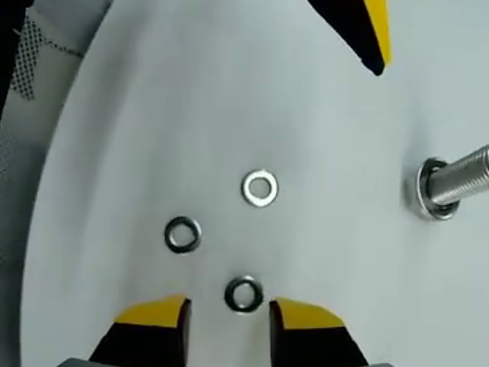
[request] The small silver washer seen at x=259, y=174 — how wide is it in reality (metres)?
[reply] 0.019
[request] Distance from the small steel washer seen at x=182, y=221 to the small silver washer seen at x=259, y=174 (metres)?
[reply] 0.046
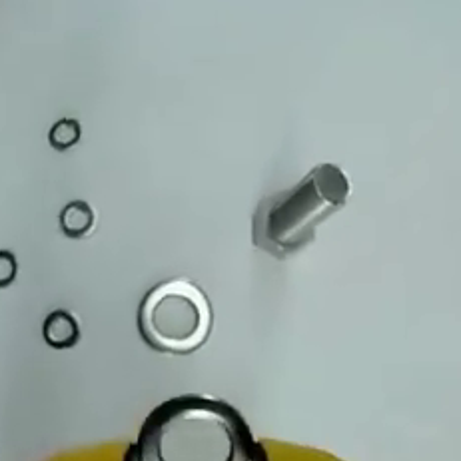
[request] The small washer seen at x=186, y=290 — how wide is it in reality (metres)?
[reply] 0.035
